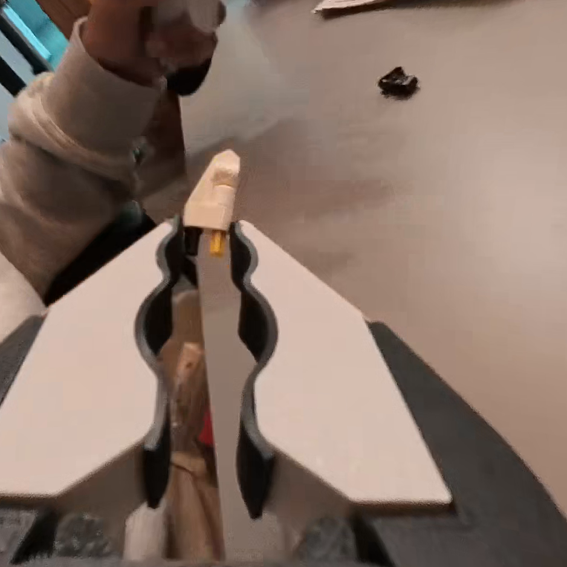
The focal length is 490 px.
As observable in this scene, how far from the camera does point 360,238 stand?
239 mm

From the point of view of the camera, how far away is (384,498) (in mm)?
68

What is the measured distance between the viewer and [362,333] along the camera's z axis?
95 mm

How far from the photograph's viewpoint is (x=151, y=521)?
0.787 ft

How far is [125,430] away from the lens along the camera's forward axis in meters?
0.070

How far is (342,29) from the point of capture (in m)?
0.391

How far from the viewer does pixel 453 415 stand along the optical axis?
81 millimetres

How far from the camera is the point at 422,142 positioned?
0.261 metres

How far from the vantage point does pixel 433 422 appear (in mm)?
79
